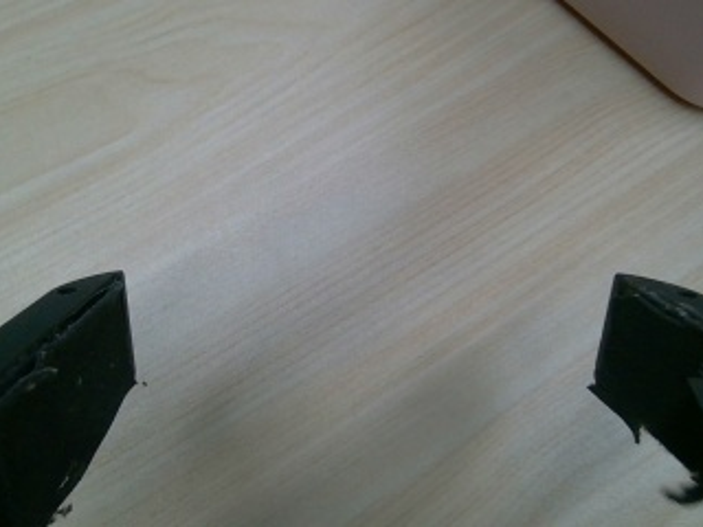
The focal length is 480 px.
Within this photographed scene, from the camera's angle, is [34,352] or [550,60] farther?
[550,60]

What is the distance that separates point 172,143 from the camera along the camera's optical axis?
0.14 meters

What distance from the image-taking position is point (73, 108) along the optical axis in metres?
0.14

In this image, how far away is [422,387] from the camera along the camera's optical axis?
121mm

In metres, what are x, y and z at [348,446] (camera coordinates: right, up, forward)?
(-0.001, -0.044, 0.115)

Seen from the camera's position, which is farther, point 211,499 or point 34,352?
point 211,499

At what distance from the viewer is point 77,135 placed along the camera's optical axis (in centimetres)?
13.9

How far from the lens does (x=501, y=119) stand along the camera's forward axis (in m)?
0.15

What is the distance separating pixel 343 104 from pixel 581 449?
0.12 metres

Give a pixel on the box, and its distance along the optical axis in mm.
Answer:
(688, 42), 157 mm

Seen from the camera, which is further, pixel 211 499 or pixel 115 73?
pixel 115 73

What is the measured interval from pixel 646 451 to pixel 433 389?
0.05m

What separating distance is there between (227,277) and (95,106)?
72 millimetres

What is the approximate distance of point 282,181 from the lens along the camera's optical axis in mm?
138

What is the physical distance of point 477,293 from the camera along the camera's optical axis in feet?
0.43

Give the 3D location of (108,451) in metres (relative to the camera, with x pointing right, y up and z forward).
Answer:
(-0.059, -0.045, 0.111)

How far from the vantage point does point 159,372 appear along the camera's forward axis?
11.8cm
